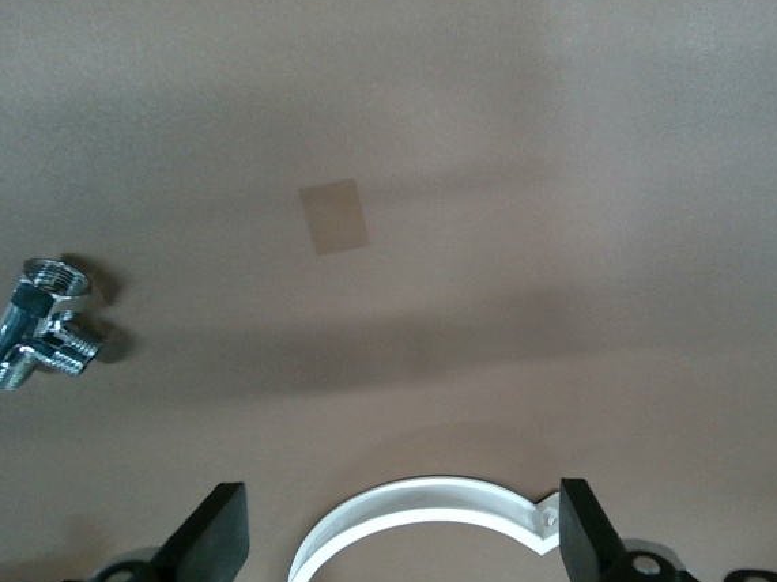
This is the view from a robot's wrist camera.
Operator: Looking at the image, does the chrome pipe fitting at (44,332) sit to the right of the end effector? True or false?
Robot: false
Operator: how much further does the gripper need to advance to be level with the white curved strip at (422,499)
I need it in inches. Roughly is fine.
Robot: About 4 inches, forward only.
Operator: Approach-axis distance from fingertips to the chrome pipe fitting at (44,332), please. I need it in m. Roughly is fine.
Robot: 0.06 metres from the fingertips.
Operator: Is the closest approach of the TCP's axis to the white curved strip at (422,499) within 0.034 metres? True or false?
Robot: false
